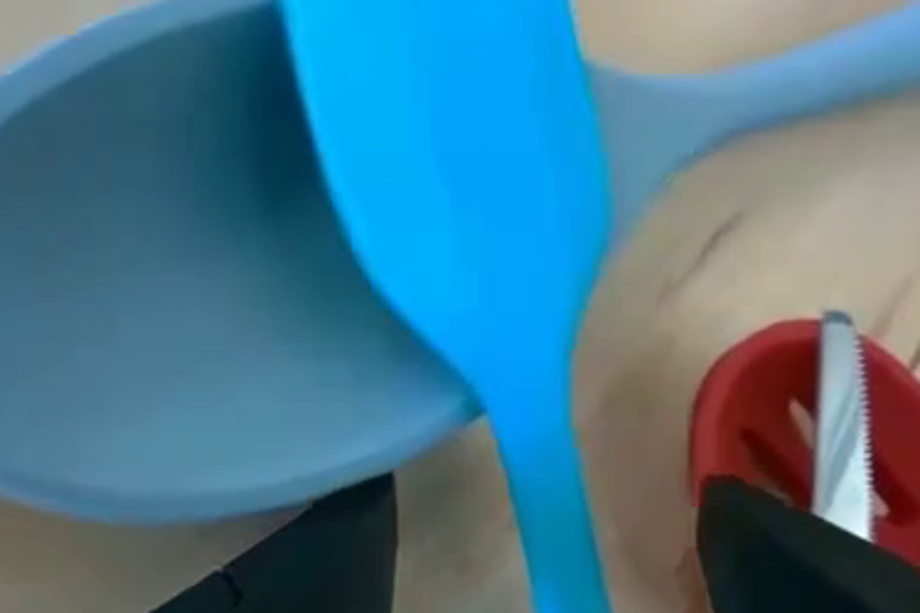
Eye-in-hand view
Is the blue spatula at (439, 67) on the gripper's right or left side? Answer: Pretty sure it's left.
